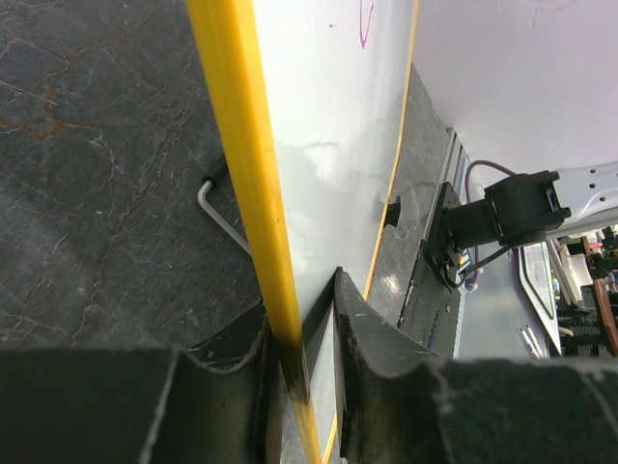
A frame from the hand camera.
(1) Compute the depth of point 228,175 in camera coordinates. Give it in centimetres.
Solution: Around 26.3 cm.
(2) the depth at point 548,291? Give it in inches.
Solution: Approximately 40.9 in.
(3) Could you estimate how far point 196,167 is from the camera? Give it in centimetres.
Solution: Maybe 24.4 cm.
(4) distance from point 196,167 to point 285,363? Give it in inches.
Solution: My estimate is 7.0 in.
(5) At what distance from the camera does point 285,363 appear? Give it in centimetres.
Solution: The depth is 10.0 cm.
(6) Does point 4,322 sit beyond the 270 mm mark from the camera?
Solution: No.
